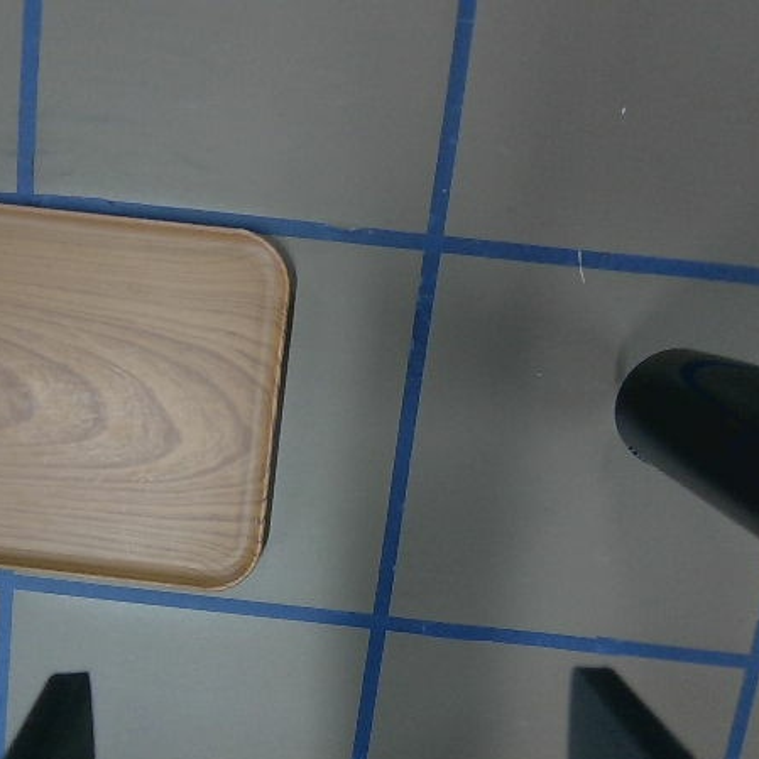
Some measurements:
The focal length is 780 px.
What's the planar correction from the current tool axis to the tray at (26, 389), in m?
left by 0.160 m / up by 0.035 m
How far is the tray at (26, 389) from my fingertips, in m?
around 0.367 m
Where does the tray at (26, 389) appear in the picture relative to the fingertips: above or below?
above
